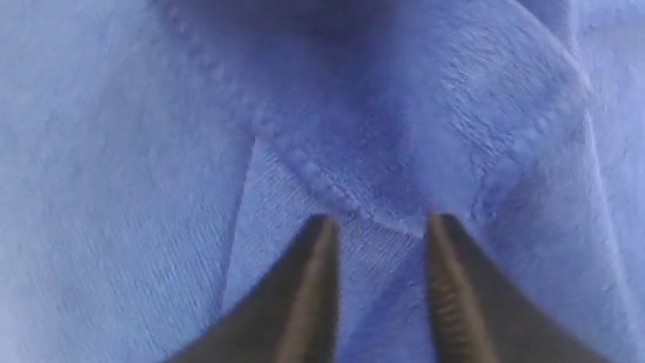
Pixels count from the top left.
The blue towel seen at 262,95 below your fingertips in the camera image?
no
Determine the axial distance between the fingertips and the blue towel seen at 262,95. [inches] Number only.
1.6
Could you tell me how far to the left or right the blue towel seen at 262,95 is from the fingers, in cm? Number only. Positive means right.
-3.1
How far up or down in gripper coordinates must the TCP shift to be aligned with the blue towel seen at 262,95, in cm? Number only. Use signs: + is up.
2.1
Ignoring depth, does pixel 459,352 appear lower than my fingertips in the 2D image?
yes
